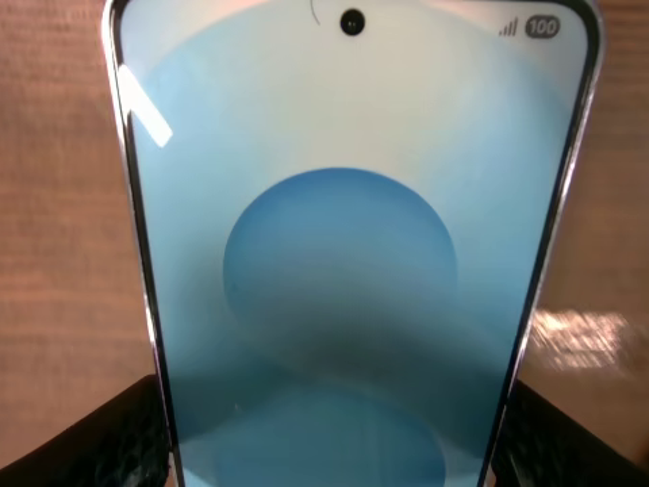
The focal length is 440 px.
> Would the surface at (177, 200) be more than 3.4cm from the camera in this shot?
Yes
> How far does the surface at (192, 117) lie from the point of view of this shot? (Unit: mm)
Approx. 62mm
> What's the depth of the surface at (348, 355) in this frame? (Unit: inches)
Approx. 3.0in
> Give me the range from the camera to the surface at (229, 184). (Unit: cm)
Approx. 6.5cm
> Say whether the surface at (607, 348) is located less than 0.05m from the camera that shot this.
No
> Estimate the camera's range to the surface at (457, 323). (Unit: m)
Approx. 0.074m
